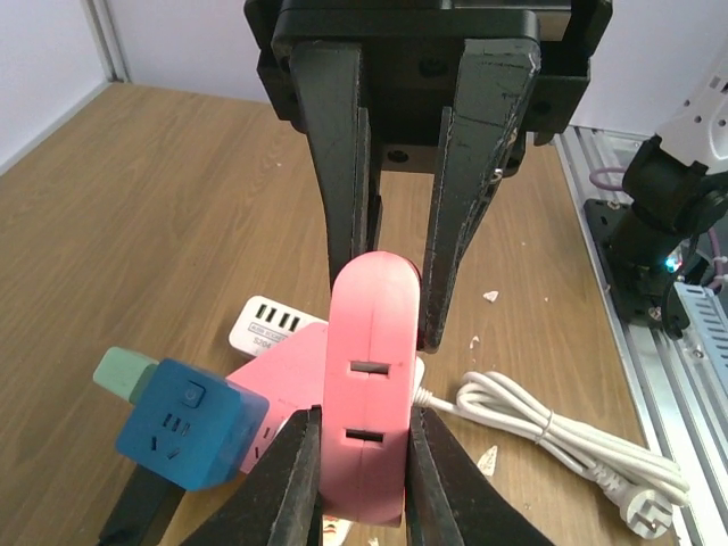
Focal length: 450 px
Q: If the pink adapter located at (375, 296) slides right in the image, does the sideways gap between it and the blue cube socket located at (190, 429) get smaller?
a: no
b: yes
A: a
Q: Using a heat-style depth colormap where near is light and far is dark, would the pink adapter located at (375, 296) or the blue cube socket located at (190, 429) be the lighter patch? Select the blue cube socket located at (190, 429) or the pink adapter located at (375, 296).
a: the blue cube socket
b: the pink adapter
A: b
Q: Viewing this photo upside down, on which side of the blue cube socket located at (190, 429) does the pink adapter located at (375, 296) appear: left or right?
a: right
b: left
A: b
